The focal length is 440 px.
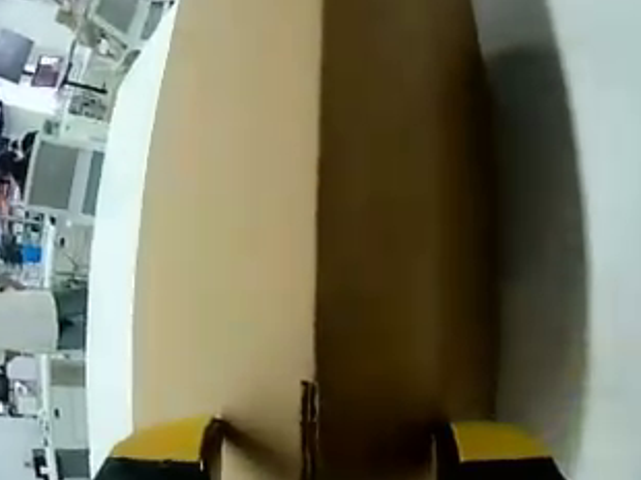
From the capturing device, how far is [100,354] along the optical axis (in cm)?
71.7

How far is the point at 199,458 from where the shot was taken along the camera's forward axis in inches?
3.48

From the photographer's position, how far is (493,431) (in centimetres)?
9.2

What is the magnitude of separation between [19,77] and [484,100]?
3.56 metres

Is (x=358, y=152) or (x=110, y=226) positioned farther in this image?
(x=110, y=226)

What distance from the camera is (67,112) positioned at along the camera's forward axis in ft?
14.09

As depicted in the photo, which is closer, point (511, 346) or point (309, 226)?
point (309, 226)

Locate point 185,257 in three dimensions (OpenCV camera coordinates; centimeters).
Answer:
(-4.9, 0.6, 15.3)

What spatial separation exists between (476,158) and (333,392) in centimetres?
9.9

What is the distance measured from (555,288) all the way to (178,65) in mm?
195

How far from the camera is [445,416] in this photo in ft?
0.38

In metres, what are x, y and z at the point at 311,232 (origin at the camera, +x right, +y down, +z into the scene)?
(-0.002, -0.002, 0.097)

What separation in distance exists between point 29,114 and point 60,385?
4632 millimetres

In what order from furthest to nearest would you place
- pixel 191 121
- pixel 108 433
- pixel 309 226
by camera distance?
pixel 108 433 > pixel 191 121 > pixel 309 226

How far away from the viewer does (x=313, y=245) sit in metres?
0.10

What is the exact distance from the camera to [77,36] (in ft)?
7.35

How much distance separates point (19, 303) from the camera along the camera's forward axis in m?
2.13

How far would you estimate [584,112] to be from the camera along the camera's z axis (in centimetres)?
13.1

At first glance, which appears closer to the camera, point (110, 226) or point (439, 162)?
point (439, 162)

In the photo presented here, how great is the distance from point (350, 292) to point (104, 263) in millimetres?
768

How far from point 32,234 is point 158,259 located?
615.3 centimetres

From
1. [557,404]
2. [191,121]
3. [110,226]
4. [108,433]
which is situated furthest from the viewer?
[110,226]

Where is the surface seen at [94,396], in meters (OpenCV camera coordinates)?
(-0.462, 0.321, 0.767)
